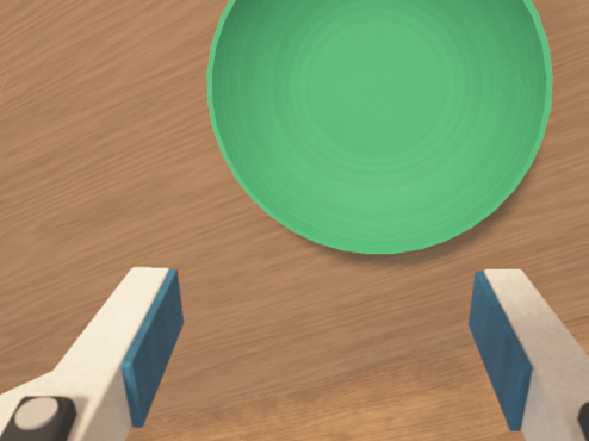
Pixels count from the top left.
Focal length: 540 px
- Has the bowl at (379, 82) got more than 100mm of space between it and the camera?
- Yes
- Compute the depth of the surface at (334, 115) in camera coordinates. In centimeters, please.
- About 33.6cm
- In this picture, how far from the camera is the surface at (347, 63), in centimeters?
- About 32.0cm
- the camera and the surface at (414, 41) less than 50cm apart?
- Yes
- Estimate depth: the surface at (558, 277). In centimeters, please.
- About 35.6cm
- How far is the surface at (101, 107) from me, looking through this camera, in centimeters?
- About 37.2cm
